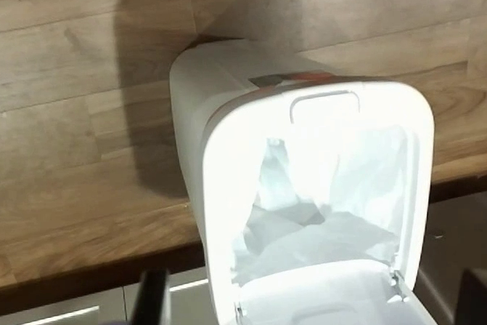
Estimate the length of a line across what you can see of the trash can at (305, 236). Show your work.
Actual size ≈ 31.8 cm
Edges: (206, 257), (425, 212)
Apparent size = √((425 - 206)² + (257 - 212)²) = 224 px
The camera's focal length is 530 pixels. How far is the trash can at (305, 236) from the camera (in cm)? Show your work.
Depth = focal length × actual size / apparent size = 530 × 31.8 / 224 = 75.2 cm
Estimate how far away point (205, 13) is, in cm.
112.6
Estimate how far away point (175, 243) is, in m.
1.380
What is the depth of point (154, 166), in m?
1.267
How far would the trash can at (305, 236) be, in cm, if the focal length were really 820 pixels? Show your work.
Depth = focal length × actual size / apparent size = 820 × 31.8 / 224 = 116.4 cm
